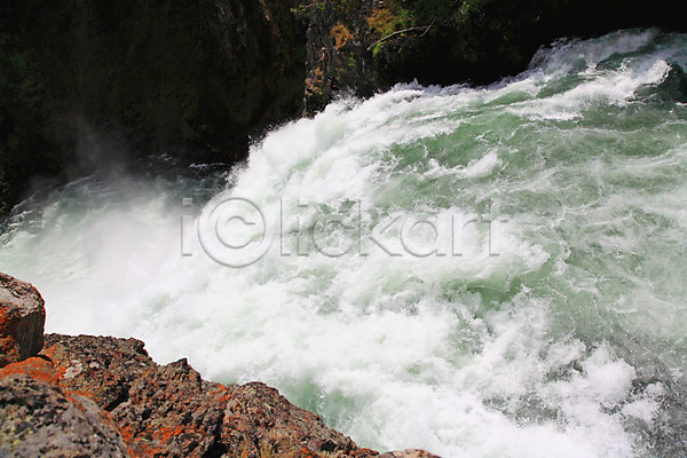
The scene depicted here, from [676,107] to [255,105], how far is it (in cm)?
1023

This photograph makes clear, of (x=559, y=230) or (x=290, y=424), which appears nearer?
(x=290, y=424)

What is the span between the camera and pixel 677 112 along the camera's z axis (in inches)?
303

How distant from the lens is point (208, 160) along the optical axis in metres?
14.5

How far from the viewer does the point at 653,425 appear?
4.59m

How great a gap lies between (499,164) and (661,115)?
2.73 m

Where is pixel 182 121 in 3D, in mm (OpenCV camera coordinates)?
(-5017, -3339, 14914)

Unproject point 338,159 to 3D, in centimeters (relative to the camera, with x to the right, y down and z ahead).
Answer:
(-10, -139, 956)

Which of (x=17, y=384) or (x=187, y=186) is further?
(x=187, y=186)

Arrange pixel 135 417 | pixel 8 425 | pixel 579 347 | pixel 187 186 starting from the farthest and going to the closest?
1. pixel 187 186
2. pixel 579 347
3. pixel 135 417
4. pixel 8 425

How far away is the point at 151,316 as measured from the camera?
8.14m

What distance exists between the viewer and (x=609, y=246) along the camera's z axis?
6082 millimetres

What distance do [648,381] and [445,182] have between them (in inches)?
159

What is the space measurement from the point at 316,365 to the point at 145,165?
11.3 m

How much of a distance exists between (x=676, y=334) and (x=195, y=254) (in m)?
7.91

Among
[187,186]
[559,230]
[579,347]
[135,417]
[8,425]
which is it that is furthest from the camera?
[187,186]

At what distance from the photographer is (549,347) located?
530 centimetres

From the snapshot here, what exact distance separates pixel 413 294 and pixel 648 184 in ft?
11.9

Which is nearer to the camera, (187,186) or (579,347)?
(579,347)

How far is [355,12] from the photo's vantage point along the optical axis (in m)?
11.2

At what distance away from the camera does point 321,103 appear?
39.7 feet

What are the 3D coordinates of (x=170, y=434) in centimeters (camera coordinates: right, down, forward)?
(-125, 149, 346)

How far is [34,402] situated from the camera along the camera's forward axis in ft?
7.90
